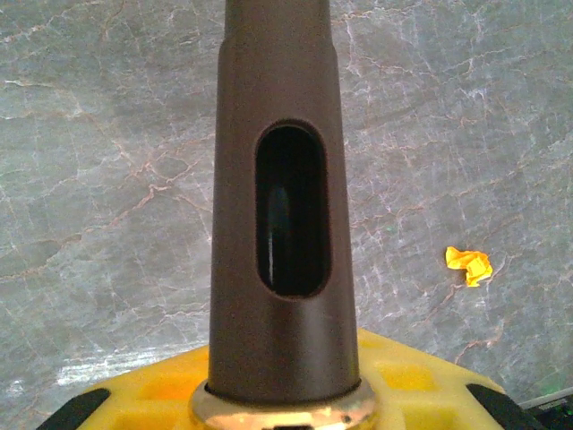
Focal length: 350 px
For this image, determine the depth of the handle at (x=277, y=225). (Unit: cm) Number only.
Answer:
6.4
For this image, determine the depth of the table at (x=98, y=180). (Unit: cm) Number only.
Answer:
23.1
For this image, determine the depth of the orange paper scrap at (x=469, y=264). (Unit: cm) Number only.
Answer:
32.7
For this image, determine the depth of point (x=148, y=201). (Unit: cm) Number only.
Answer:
24.2
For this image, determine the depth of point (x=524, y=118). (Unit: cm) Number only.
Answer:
36.9
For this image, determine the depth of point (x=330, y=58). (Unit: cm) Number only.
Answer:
6.0
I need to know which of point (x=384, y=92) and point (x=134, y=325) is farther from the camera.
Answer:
point (x=384, y=92)
